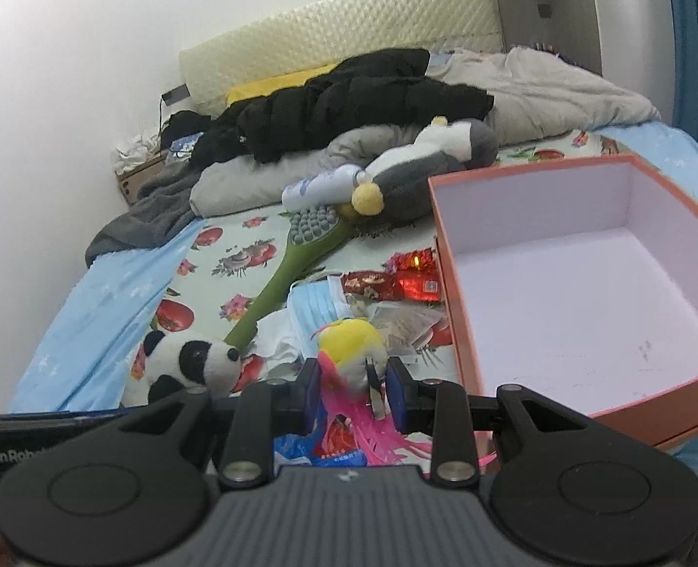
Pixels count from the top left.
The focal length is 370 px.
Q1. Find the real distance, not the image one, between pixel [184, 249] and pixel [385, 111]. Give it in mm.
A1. I'd say 524 mm.

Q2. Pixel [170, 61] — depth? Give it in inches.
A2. That's 65.7 in.

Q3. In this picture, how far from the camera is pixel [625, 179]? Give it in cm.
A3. 38.4 cm, roughly.

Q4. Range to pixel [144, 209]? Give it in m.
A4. About 0.920 m.

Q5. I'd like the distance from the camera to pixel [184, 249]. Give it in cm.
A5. Around 74.0 cm.

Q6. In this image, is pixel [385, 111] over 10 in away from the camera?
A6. yes

